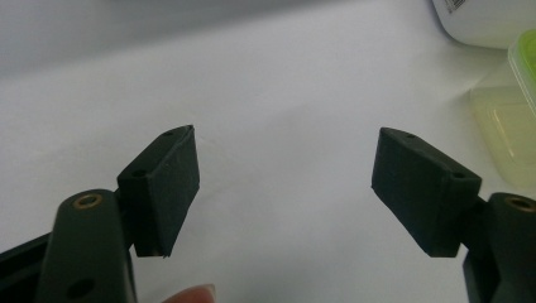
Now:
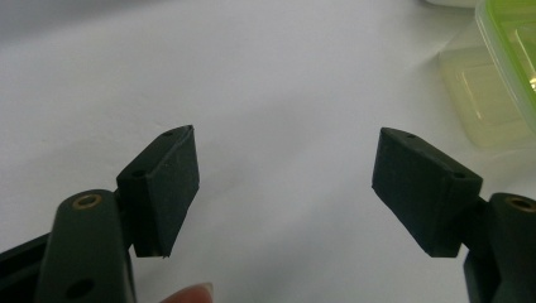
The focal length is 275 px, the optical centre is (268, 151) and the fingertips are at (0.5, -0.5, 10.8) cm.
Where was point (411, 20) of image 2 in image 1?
[442, 58]
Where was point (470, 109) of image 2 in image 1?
[502, 146]
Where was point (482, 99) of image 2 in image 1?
[515, 137]
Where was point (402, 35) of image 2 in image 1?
[433, 72]
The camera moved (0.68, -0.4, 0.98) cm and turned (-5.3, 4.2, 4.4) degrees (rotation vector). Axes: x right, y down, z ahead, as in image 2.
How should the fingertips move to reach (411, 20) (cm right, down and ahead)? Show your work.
Match in image 1: (442, 58)
Lens distortion: small
With the camera's turn undone = (442, 58) rotated by (5.3, -4.2, -4.4) degrees = (412, 21)
Disparity in x = 412 - 411 = 1 px, too small to triangulate
Depth ≈ 21.8 cm
Right of the camera ≈ 11.5 cm
Down from the camera ≈ -10.5 cm
Offset = (right, down, depth) - fingertips = (11.5, -10.5, 21.8) - (0.5, -0.5, 10.8) = (11.0, -10.0, 11.0) cm
Between the fingers? no
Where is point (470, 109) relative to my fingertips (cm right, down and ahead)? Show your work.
Match in image 1: (502, 146)
Lens distortion: small
With the camera's turn undone = (502, 146) rotated by (5.3, -4.2, -4.4) degrees = (469, 105)
Disparity in y = 105 - 109 = -4 px, too small to triangulate
Depth ≈ 19.7 cm
Right of the camera ≈ 14.7 cm
Down from the camera ≈ -3.1 cm
Offset = (right, down, depth) - fingertips = (14.7, -3.1, 19.7) - (0.5, -0.5, 10.8) = (14.2, -2.6, 8.9) cm
Between the fingers? no
